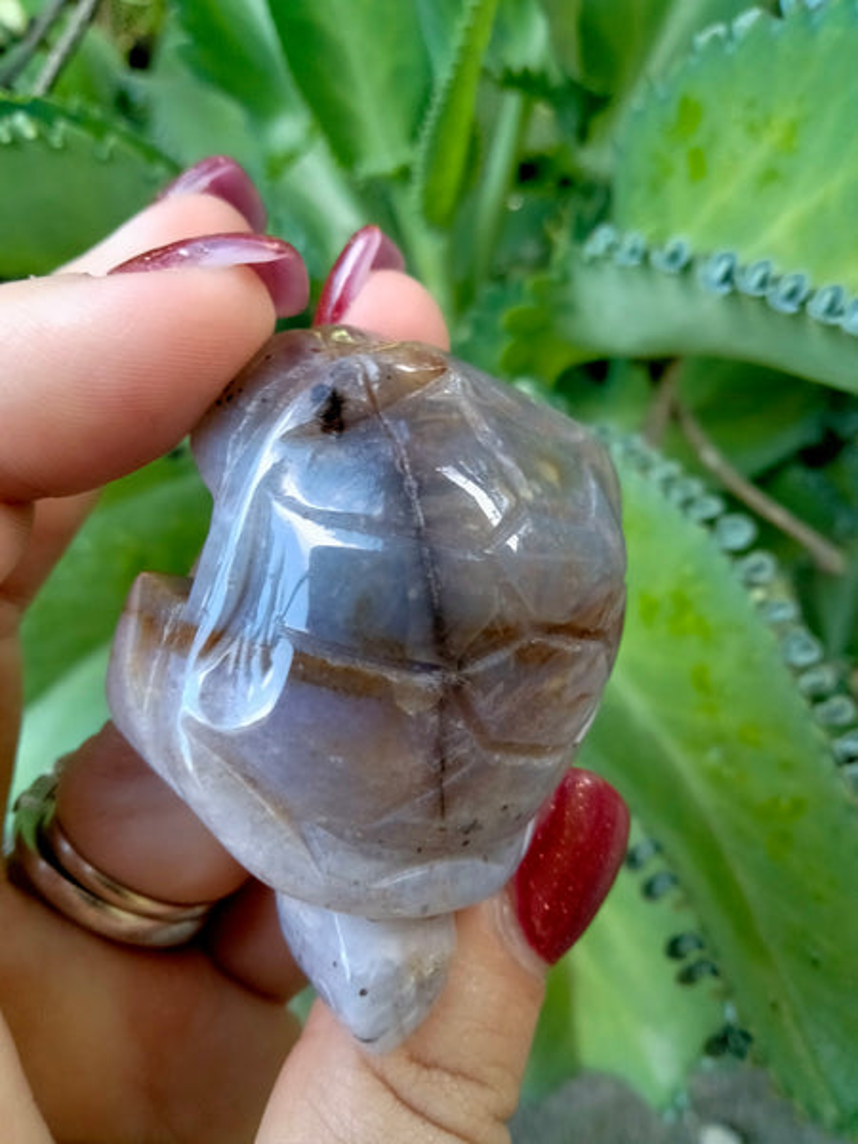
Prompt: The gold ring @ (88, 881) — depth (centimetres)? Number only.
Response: 15.0

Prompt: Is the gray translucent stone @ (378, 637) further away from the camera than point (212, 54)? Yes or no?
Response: No.

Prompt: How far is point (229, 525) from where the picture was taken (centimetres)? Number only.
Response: 11.5

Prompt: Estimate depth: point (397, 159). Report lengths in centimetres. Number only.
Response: 17.3

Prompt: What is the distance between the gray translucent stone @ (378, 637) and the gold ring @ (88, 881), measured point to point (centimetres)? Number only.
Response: 5.4

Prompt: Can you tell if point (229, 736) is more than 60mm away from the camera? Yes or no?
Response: Yes.

